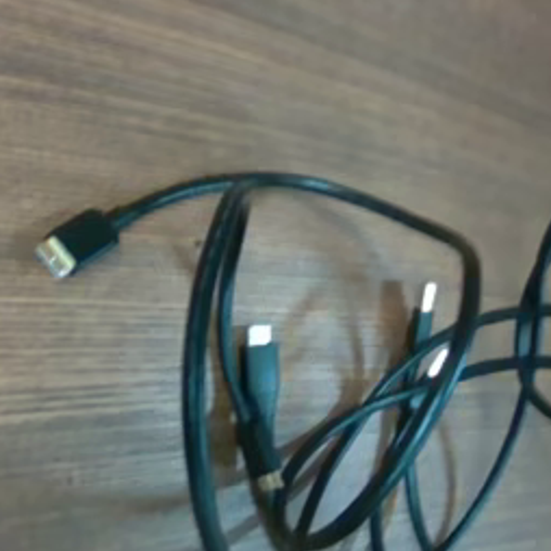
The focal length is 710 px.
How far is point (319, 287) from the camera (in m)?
0.302
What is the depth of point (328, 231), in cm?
30.6
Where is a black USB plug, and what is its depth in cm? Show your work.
Location: (81, 237)
Edge pixels: (44, 263), (112, 220)
Span in the image = sqrt((112 - 44)^2 + (263 - 220)^2) = 80 px
Real span: about 2.6 cm
Depth = focal length * real span / span in the image = 710 * 2.6 / 80 = 23.1 cm
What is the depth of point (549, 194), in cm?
41.5
